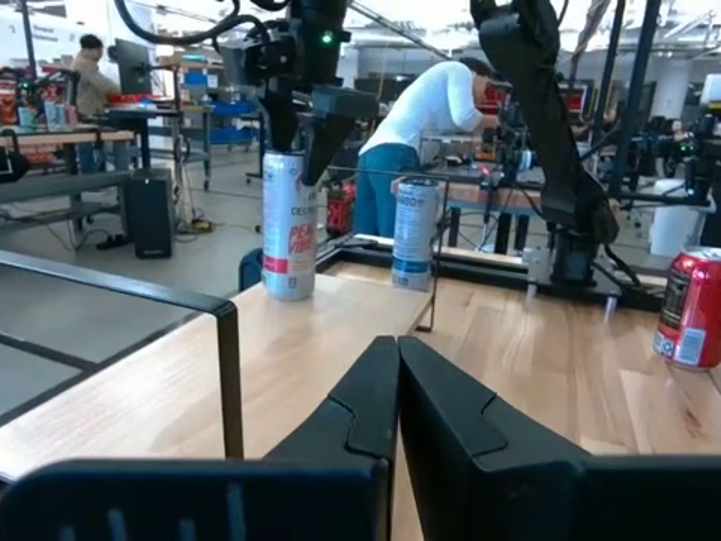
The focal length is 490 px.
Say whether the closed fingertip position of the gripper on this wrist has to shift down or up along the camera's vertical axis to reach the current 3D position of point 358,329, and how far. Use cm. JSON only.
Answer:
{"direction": "down", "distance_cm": 3.7}

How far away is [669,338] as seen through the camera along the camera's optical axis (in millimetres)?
525

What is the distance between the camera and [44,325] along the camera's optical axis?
2414mm

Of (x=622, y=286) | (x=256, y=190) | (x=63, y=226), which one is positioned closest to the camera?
(x=622, y=286)

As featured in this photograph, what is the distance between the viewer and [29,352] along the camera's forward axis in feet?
7.052

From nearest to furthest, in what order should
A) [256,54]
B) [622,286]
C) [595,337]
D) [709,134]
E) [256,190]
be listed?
[256,54] < [595,337] < [622,286] < [709,134] < [256,190]

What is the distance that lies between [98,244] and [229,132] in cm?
181.7

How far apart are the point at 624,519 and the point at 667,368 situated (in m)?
0.587

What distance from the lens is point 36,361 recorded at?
2.085m

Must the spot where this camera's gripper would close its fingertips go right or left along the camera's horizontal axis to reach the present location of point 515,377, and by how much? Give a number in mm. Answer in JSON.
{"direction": "right", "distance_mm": 148}

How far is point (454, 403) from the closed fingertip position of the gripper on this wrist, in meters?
0.037

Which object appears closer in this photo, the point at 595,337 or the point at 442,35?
the point at 595,337

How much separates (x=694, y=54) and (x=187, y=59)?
4.166 m

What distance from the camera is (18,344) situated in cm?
220.1

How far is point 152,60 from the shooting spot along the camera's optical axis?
4.158 m

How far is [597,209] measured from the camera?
0.660 metres

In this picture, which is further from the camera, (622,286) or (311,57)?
(622,286)

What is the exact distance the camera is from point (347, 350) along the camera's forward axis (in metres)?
0.431

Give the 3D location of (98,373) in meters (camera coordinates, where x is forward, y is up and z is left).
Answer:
(0.373, -0.080, 0.204)

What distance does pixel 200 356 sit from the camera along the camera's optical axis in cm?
40.5

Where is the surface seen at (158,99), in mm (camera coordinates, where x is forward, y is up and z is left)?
(4072, 1435, 1701)

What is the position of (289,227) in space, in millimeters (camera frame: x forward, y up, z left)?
(509, 45, 75)

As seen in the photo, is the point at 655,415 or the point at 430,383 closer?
the point at 430,383

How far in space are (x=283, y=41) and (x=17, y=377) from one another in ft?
6.963

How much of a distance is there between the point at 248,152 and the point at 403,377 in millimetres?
5652

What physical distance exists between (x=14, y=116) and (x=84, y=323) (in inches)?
64.77

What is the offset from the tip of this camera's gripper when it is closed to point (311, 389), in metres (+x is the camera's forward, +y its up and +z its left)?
(0.258, -0.070, 0.046)
